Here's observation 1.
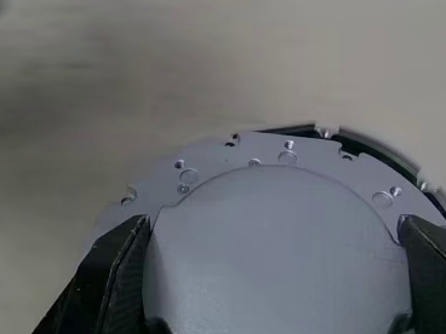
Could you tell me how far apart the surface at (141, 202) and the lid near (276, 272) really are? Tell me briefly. Somewhere around 3.5 cm.
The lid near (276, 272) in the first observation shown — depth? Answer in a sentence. The depth is 9.2 cm.
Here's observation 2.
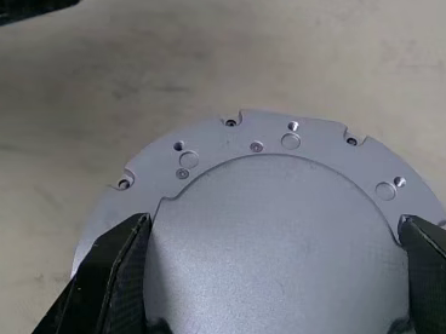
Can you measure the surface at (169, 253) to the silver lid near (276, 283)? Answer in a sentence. I get 2.3 cm.
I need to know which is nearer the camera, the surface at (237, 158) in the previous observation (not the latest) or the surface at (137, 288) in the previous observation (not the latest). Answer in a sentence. It looks like the surface at (137, 288) in the previous observation (not the latest) is nearer.
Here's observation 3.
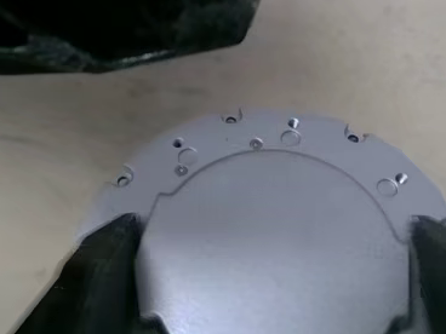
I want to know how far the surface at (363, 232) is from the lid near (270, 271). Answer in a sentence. That's roughly 2.1 cm.
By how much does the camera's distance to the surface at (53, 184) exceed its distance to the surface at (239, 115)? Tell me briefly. Looks like 2.2 cm.
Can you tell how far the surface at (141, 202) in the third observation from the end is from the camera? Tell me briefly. 10.8 cm or so.
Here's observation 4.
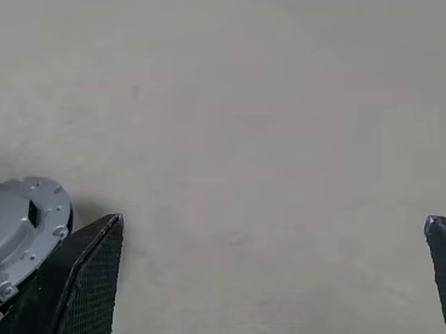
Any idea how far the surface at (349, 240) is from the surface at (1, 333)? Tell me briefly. 17.6 cm
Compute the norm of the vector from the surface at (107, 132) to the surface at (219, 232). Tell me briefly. Roughly 12.3 cm in a straight line.
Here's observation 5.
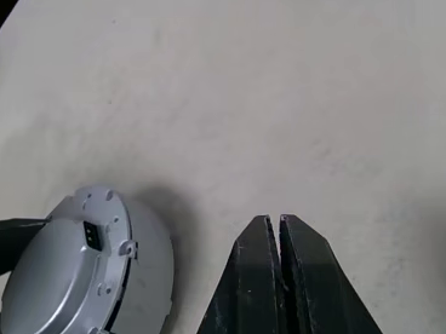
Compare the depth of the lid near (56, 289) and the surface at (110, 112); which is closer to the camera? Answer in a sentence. The lid near (56, 289) is the nearer one.
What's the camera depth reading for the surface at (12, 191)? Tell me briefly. Maybe 34.9 cm.
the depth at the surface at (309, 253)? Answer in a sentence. Its depth is about 8.2 cm.
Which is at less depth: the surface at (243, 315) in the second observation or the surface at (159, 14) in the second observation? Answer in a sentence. The closer one is the surface at (243, 315) in the second observation.
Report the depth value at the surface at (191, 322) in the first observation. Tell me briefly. Looks like 8.9 cm.
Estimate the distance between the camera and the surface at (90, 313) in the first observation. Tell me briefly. Looks like 7.0 cm.
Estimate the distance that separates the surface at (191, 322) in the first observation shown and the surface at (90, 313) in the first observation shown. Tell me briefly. About 2.4 cm.
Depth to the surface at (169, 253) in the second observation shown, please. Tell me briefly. 9.9 cm or so.
